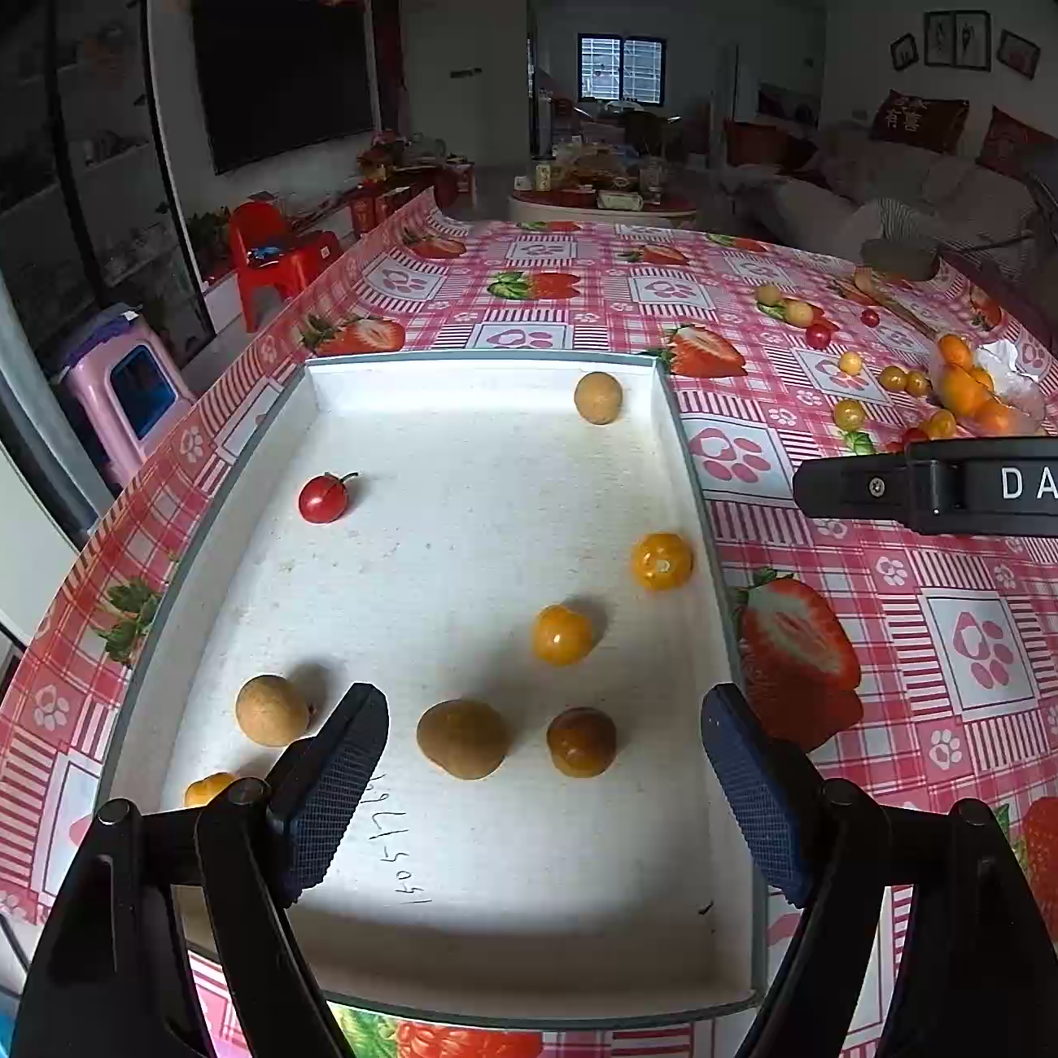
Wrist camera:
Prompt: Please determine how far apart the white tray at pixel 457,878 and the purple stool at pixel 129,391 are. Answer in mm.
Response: 1444 millimetres

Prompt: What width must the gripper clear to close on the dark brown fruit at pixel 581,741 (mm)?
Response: 22 millimetres

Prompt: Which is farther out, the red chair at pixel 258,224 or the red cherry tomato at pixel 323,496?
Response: The red chair

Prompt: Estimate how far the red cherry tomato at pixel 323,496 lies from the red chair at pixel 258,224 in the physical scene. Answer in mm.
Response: 2094 millimetres

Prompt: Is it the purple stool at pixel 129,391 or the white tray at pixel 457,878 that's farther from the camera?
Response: The purple stool

